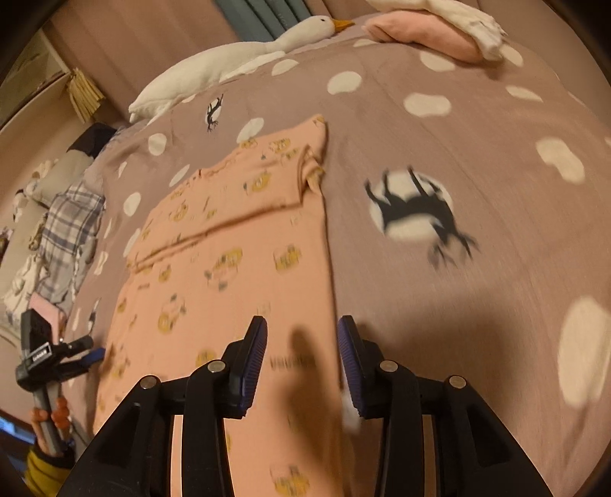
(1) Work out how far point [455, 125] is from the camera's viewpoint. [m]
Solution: 0.188
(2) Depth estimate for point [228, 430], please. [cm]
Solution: 13.2
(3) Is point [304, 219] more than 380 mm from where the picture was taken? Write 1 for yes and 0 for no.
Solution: 0
